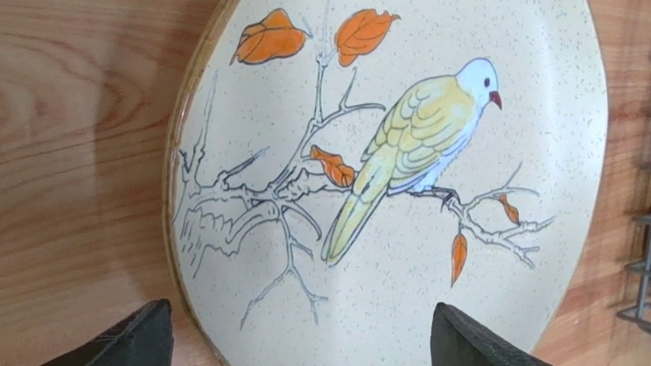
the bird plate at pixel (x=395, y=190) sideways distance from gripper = Right: 3.3 cm.
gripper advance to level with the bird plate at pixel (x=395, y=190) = 6.8 cm.
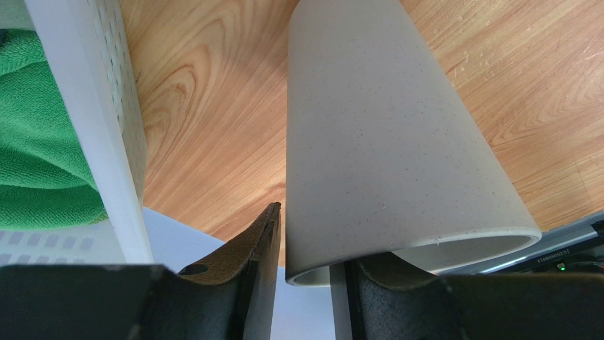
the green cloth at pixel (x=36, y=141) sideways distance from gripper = Left: 15.3 cm.
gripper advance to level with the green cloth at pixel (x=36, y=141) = 4.1 cm.
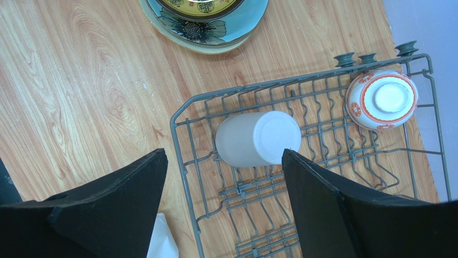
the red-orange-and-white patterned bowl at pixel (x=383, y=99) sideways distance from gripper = Right: 25.3 cm.
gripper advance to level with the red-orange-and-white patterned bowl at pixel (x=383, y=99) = 18.9 cm.
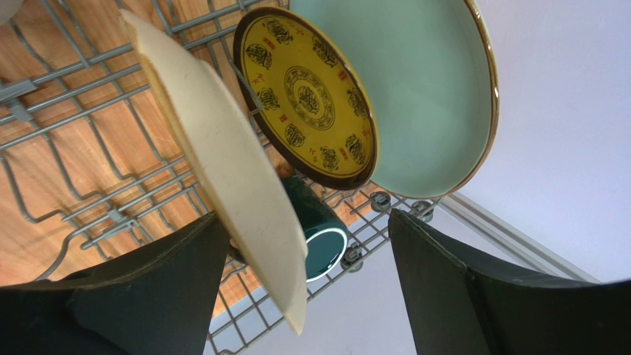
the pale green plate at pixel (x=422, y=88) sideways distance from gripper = Right: 7.0 cm.
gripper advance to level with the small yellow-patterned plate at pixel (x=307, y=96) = 12.0 cm.
